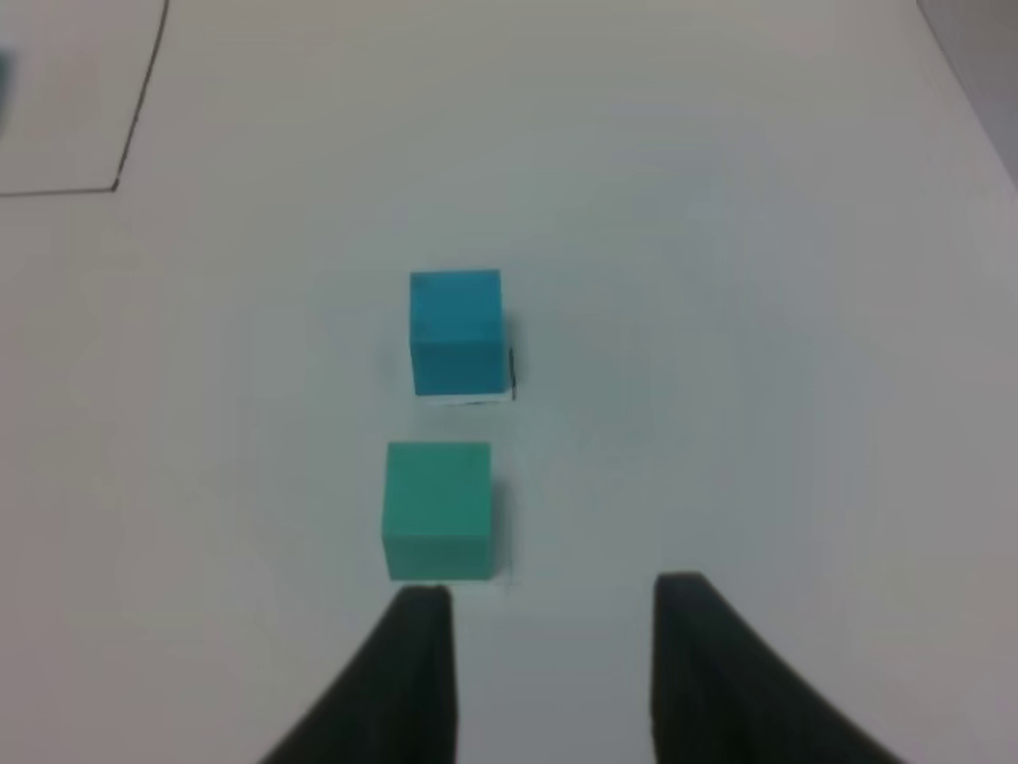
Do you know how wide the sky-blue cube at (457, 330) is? 0.041 metres
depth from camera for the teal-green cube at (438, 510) 0.361 metres
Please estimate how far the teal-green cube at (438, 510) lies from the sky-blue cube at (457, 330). 0.086 metres
